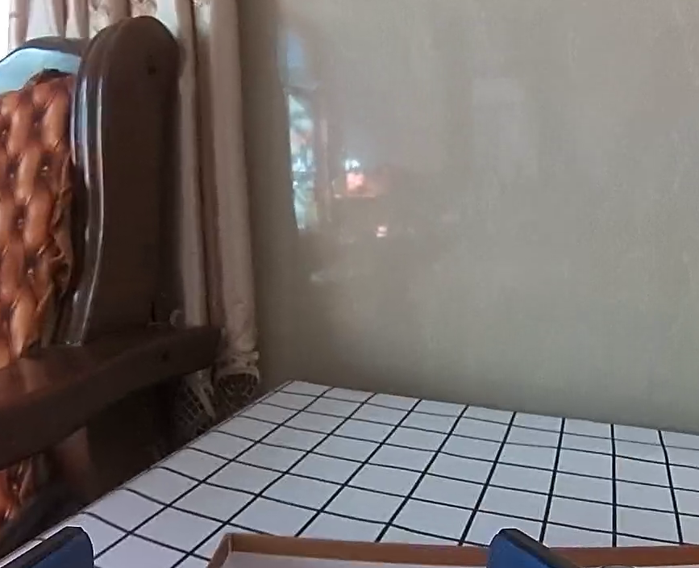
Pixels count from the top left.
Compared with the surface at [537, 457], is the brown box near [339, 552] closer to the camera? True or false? True
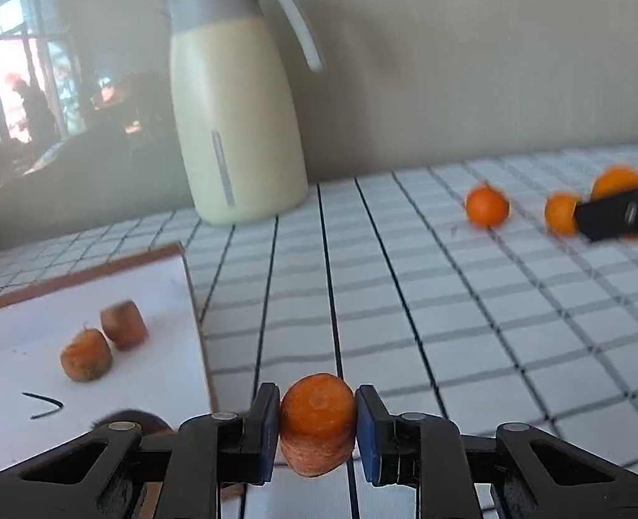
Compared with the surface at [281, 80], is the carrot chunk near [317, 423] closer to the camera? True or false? True
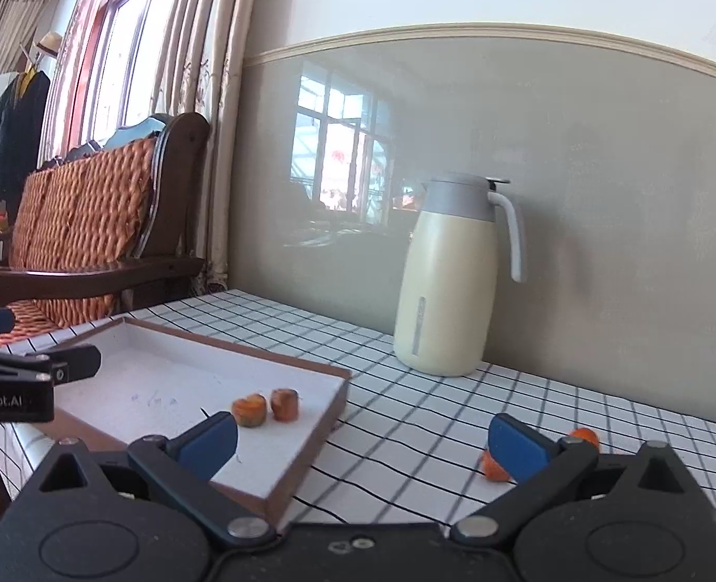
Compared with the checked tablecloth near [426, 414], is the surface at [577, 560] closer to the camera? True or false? True
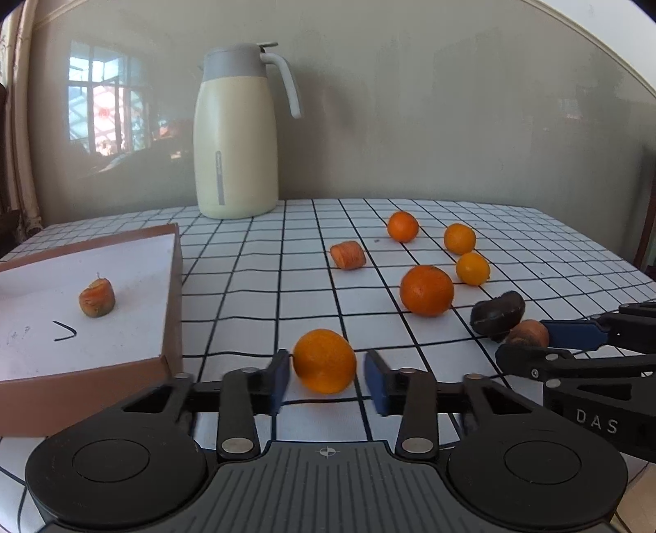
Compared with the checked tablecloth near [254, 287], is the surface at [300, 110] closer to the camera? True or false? False
